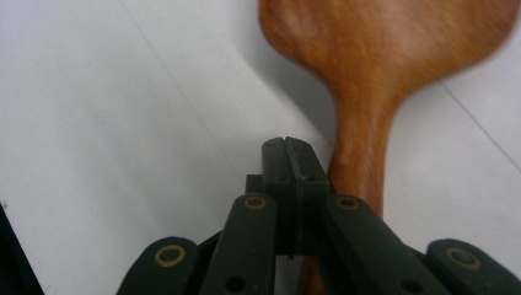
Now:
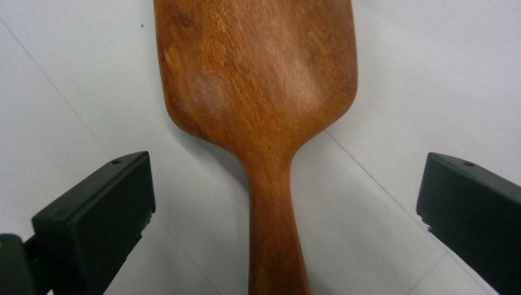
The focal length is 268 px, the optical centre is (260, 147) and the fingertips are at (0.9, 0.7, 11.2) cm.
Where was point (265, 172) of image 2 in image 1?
[367, 114]
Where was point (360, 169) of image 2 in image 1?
[481, 131]
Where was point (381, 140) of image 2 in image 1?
[515, 99]
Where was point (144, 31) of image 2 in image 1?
out of view
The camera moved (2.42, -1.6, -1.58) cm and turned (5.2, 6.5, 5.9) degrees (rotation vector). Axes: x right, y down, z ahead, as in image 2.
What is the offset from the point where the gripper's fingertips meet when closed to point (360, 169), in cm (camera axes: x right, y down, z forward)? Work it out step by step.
Same point in image 1: (481, 131)
Lens distortion: small
With the camera's turn undone = (481, 131) rotated by (-5.2, -6.5, -5.9) degrees = (432, 136)
Shift in x = 432 − 360 = 72 px
Pixels from centre = 432 − 260 = 172 px
Depth = (focal length × move right − pixels from centre × move ahead) / shift = (268 × 2.42 − 172 × (-1.58)) / 72 = (648.56 − (-271.76)) / 72 = 920.32 / 72 = 12.8 cm
Right of the camera = (x − centre x) × depth / focal length = (360 − 260) × 12.8 / 268 = 4.8 cm
Down from the camera = (y − centre y) × depth / focal length = (169 − 147) × 12.8 / 268 = 1.1 cm
Offset = (right, down, depth) − fingertips = (4.8, 1.1, 12.8) − (0.9, 0.7, 11.2) = (3.9, 0.4, 1.6) cm
Would closing now pinch that exact spot? maybe
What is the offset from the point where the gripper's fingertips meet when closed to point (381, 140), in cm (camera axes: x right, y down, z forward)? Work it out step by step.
Same point in image 1: (515, 99)
Lens distortion: small
With the camera's turn undone = (515, 99) rotated by (-5.2, -6.5, -5.9) degrees = (455, 105)
Shift in x = 455 − 381 = 74 px
Pixels from centre = 455 − 260 = 195 px
Depth = (focal length × move right − pixels from centre × move ahead) / shift = (268 × 2.42 − 195 × (-1.58)) / 74 = (648.56 − (-308.1)) / 74 = 956.66 / 74 = 12.9 cm
Right of the camera = (x − centre x) × depth / focal length = (381 − 260) × 12.9 / 268 = 5.8 cm
Down from the camera = (y − centre y) × depth / focal length = (140 − 147) × 12.9 / 268 = -0.3 cm
Offset = (right, down, depth) − fingertips = (5.8, -0.3, 12.9) − (0.9, 0.7, 11.2) = (4.9, -1.0, 1.7) cm
Would closing now pinch that exact spot? no
